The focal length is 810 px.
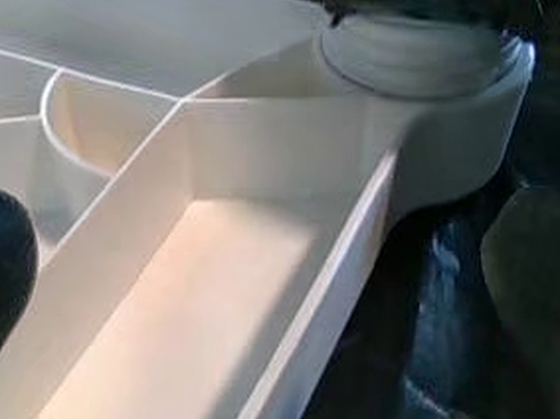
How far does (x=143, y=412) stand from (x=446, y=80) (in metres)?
0.095

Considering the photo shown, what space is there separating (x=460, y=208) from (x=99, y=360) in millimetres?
90

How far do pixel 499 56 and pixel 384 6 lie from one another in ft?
0.097

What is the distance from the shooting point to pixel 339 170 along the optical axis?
190 mm

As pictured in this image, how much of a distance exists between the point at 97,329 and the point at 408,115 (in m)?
0.081

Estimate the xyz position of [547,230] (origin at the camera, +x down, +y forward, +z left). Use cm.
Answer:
(0.2, 9.2, -2.9)

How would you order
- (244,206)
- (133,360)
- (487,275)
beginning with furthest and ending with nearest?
(244,206)
(133,360)
(487,275)

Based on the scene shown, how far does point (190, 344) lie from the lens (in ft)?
0.527

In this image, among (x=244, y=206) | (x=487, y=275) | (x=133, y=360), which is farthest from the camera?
(x=244, y=206)

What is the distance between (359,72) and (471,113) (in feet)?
0.087

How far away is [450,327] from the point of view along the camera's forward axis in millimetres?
171

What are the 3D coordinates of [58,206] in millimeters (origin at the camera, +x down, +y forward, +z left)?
(-1, 186, 52)

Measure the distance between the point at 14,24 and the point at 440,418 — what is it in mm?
178

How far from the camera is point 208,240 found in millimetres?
181

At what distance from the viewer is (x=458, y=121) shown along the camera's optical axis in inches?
7.17

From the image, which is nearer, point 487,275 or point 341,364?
point 487,275

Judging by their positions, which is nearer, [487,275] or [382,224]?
[487,275]

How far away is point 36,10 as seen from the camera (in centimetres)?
24.4

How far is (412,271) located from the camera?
0.180 metres

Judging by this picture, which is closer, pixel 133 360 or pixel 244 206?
pixel 133 360

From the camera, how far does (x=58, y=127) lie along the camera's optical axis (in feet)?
0.616

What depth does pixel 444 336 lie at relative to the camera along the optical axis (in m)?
0.169

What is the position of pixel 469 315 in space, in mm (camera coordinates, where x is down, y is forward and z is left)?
(22, 173, -39)
